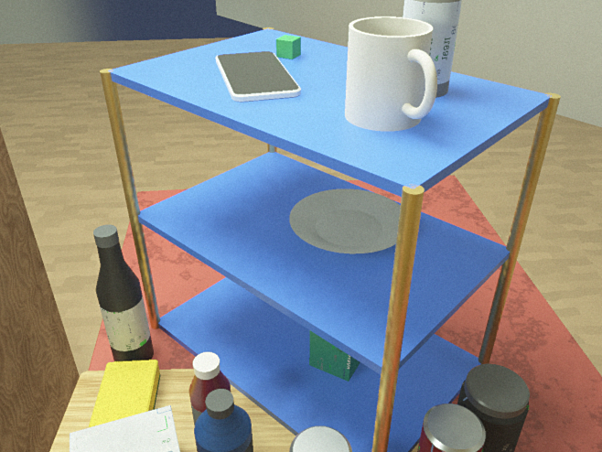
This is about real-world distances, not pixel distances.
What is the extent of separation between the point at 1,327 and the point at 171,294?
0.42 m

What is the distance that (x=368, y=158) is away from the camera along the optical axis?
1.539 ft

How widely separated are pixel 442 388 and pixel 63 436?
51.8 cm

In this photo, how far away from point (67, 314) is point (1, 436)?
0.79m

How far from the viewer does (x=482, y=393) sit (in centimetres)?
64.3

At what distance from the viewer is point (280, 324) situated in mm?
887

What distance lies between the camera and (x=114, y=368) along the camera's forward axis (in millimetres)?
781

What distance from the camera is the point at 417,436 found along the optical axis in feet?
2.34

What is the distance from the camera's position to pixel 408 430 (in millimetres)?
721

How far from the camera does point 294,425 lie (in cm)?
72.7

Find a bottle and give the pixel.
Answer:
(225, 448)

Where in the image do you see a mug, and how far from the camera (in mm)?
(389, 73), 487 mm

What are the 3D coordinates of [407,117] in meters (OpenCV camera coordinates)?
(0.100, -0.101, 0.515)

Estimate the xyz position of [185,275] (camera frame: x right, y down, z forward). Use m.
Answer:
(-0.213, 0.092, 1.014)

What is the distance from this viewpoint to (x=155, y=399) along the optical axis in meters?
0.77

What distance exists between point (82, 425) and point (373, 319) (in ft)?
1.41

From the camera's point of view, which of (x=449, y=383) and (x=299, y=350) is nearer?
(x=449, y=383)
